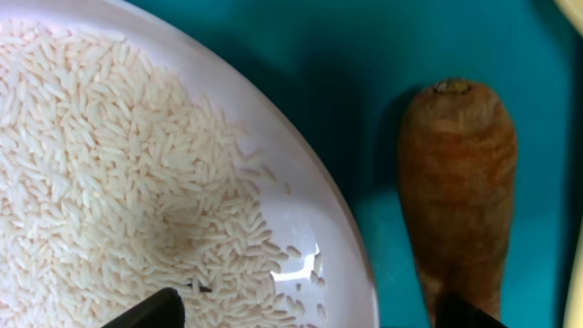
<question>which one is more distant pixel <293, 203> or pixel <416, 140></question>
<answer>pixel <293, 203></answer>
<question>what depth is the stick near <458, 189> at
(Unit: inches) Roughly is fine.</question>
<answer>3</answer>
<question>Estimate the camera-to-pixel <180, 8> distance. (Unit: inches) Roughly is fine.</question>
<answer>4</answer>
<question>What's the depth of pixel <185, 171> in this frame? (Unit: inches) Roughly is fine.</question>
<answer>4</answer>
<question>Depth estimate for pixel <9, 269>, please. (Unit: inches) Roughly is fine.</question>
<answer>4</answer>
